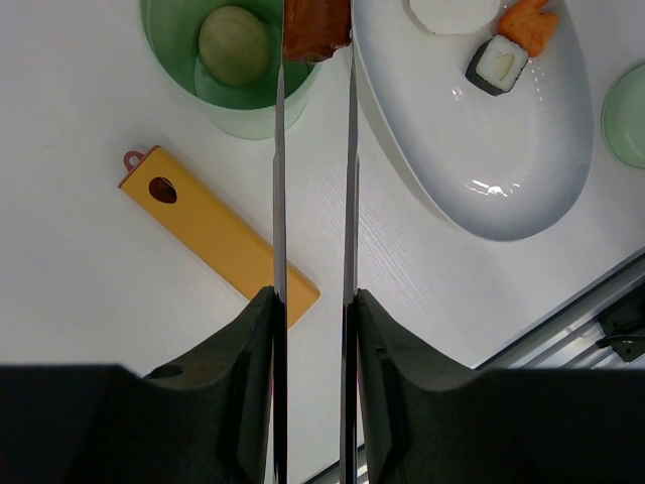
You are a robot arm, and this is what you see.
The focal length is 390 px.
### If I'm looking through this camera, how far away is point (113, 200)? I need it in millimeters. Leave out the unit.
363

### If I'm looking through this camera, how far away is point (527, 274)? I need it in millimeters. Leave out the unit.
426

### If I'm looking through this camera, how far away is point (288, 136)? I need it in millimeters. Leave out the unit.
372

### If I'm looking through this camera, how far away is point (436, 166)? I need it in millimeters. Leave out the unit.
384

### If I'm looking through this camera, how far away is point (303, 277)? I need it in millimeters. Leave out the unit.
376

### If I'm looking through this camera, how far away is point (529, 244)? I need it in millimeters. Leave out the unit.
420

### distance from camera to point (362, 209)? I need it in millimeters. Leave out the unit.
392

